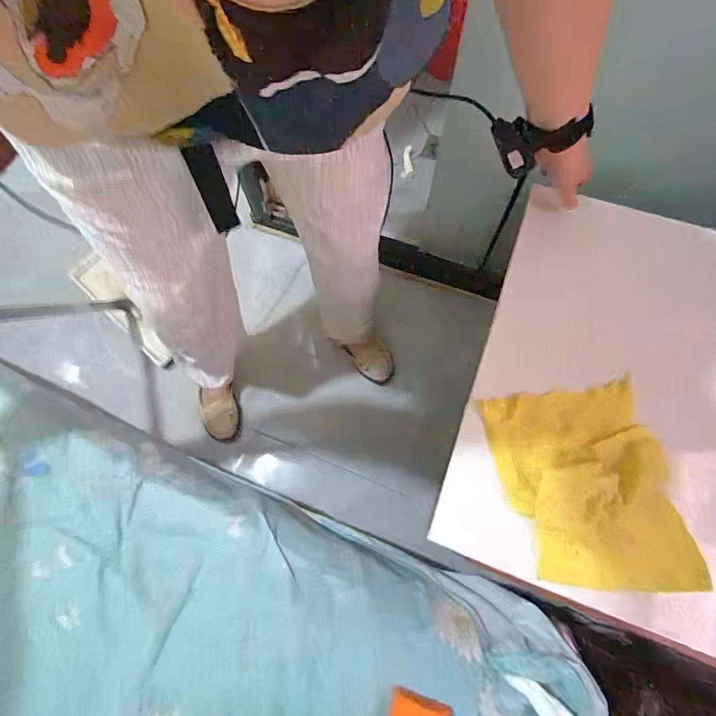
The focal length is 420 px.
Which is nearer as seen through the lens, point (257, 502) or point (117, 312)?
point (257, 502)

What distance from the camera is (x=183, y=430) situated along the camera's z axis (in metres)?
1.127

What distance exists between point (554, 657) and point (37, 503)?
0.739 metres

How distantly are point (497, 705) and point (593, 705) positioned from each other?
10.8cm

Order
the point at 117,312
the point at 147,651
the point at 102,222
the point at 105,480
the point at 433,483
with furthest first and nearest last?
the point at 117,312, the point at 433,483, the point at 105,480, the point at 147,651, the point at 102,222

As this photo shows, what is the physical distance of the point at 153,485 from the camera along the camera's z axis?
645mm

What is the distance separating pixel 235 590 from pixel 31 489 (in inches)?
13.64

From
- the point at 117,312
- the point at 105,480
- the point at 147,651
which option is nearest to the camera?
the point at 147,651

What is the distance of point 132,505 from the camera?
24.65 inches

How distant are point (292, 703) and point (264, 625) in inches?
3.66

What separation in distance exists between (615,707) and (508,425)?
345mm

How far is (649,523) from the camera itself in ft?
1.532

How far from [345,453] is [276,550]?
0.501 m

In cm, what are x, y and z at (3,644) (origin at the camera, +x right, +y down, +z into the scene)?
(-47.2, 38.1, 54.6)

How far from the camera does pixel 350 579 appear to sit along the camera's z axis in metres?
0.616

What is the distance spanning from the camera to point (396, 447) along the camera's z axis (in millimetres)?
1096

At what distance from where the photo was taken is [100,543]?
0.586m

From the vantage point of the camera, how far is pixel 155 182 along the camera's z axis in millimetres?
461

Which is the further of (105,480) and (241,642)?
(105,480)

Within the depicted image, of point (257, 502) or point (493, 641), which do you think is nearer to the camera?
point (493, 641)

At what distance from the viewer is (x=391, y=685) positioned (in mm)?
523

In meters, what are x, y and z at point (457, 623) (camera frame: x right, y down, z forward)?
(0.140, 0.376, 0.588)

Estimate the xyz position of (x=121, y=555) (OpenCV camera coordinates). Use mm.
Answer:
(-338, 281, 587)
